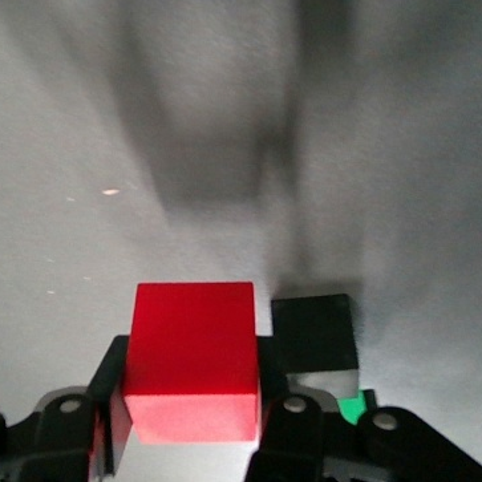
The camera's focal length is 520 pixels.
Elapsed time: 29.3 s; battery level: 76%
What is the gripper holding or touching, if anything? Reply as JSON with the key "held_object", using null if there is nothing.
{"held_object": "red cube"}
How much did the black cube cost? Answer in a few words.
Can't tell from the photo
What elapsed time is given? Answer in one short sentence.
The elapsed time is 29.3 s.
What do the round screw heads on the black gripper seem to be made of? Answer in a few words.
Shiny grey metal
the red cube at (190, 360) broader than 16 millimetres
yep
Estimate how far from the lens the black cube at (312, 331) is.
215 millimetres
